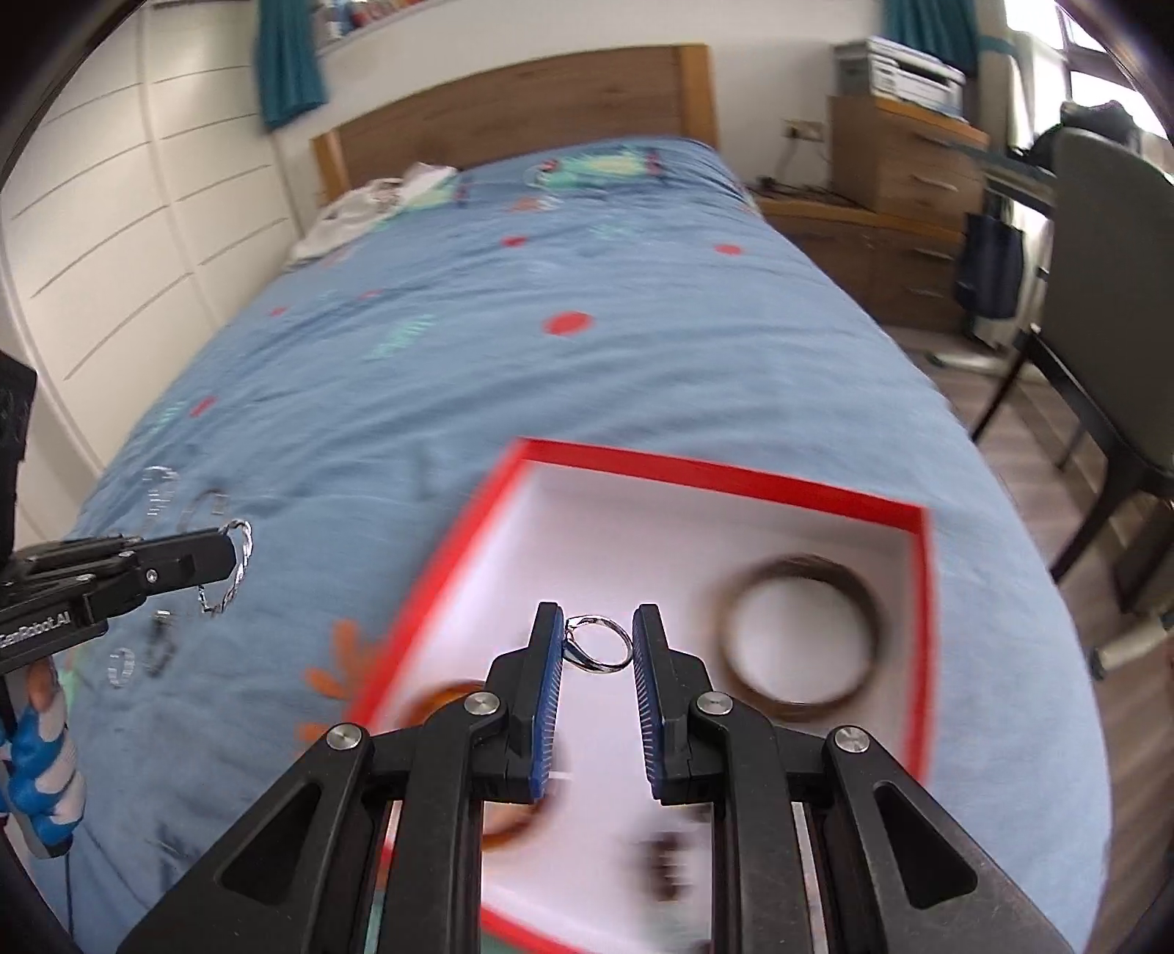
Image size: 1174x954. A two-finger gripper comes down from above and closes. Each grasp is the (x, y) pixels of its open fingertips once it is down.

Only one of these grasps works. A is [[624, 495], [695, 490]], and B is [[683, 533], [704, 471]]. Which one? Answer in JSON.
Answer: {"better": "B", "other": "too_narrow"}

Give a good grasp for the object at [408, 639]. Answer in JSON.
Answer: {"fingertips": [[831, 636], [940, 657]]}

